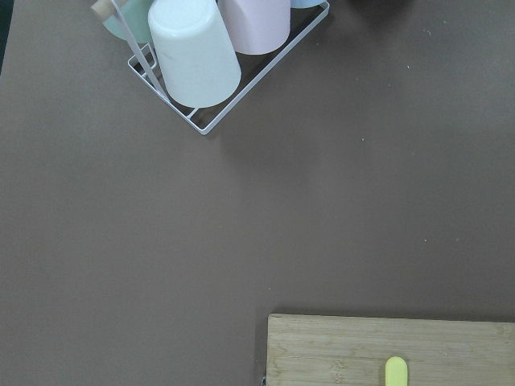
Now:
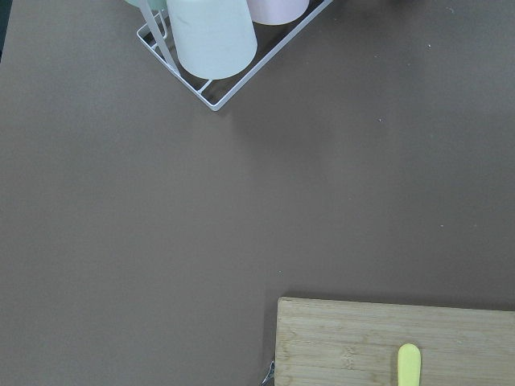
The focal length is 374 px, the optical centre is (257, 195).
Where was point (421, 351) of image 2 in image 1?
[407, 363]
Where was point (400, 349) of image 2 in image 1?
[387, 362]
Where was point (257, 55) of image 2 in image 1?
[242, 82]
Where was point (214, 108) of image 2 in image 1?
[203, 132]
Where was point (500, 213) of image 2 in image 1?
[481, 226]
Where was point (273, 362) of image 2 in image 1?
[265, 378]
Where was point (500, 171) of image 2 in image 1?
[479, 186]
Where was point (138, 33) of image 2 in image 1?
[129, 62]
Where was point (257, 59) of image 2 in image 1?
[242, 85]
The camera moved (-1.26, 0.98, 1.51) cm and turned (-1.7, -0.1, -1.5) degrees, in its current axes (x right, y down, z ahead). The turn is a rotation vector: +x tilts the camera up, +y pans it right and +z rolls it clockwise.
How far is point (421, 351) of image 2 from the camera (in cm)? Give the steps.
Same point in image 1: (407, 363)
Lens distortion: small
Corrected for the turn = (407, 363) rotated by (1.7, 0.1, 1.5) degrees = (402, 354)
Parallax in x = 402 - 421 = -19 px
Pixels from centre = 402 - 257 = 145 px
Depth = (focal length × move right - pixels from centre × move ahead) / parallax = (374 × (-1.26) - 145 × 1.51) / (-19) = (-471.24 - 218.95) / (-19) = -690.19 / (-19) = 36.3 cm
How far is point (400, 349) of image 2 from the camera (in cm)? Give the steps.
Same point in image 1: (387, 362)
Lens distortion: small
Corrected for the turn = (387, 362) rotated by (1.7, 0.1, 1.5) degrees = (382, 352)
Parallax in x = 382 - 400 = -18 px
Pixels from centre = 382 - 257 = 125 px
Depth = (focal length × move right - pixels from centre × move ahead) / parallax = (374 × (-1.26) - 125 × 1.51) / (-18) = (-471.24 - 188.75) / (-18) = -659.99 / (-18) = 36.7 cm
